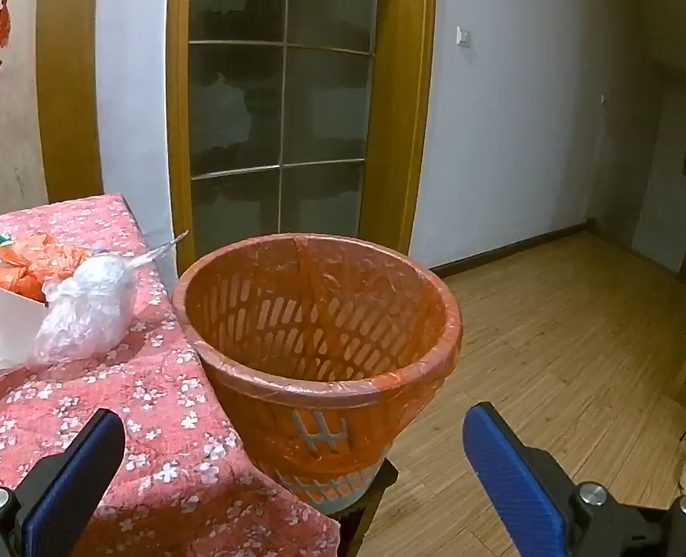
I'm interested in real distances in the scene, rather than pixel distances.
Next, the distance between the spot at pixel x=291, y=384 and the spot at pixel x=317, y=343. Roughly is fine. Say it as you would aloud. One foot
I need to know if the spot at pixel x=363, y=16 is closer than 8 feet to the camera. Yes
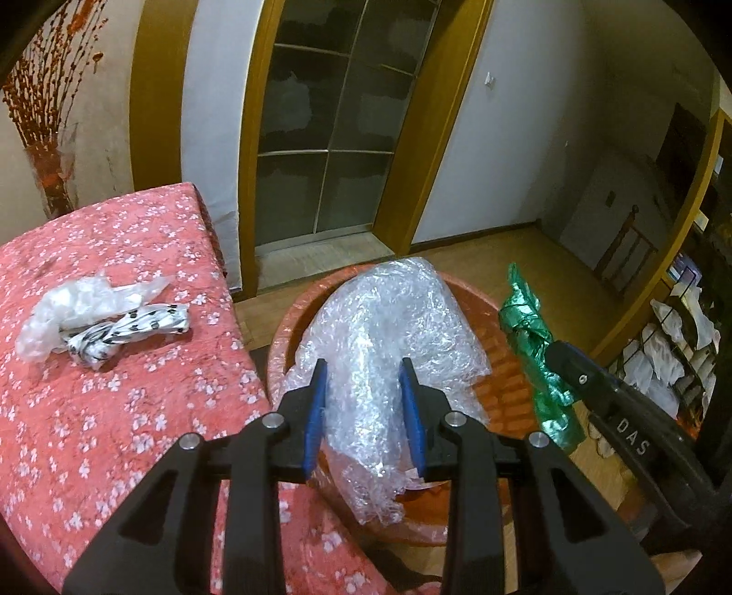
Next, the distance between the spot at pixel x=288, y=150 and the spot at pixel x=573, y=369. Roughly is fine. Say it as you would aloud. Four feet
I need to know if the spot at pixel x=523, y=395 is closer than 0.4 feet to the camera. No
